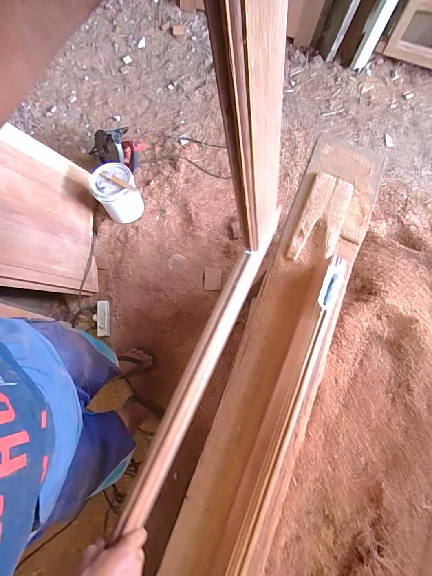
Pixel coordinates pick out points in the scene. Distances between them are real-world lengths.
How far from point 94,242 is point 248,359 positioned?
102.9cm

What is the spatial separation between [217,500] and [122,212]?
1155 millimetres

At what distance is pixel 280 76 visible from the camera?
1.082ft

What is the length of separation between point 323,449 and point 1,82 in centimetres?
81.1

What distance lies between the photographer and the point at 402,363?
2.545 feet

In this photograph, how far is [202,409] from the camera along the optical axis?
50.32 inches

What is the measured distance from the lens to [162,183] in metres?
1.49

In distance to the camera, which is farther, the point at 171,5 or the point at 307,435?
the point at 171,5

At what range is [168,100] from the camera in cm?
165.2

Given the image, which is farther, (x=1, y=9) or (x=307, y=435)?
(x=307, y=435)

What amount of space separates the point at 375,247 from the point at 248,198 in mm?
946

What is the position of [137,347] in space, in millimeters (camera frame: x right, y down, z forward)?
(-345, 264, 1312)

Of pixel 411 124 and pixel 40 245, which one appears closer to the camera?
pixel 40 245

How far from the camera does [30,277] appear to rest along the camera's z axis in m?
1.10

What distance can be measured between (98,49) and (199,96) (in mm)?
663

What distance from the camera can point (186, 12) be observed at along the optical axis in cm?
177.9

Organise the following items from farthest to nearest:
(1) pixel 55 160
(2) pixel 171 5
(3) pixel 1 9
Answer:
(2) pixel 171 5
(1) pixel 55 160
(3) pixel 1 9

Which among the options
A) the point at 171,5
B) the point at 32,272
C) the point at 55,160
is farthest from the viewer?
the point at 171,5

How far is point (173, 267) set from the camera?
136.6 cm

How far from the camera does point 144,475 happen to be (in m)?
0.50

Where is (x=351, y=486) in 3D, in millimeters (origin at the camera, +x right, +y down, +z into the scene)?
(305, 449, 668)

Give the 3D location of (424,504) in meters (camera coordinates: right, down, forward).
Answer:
(0.450, 0.467, 0.641)

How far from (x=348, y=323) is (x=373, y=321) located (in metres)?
0.09
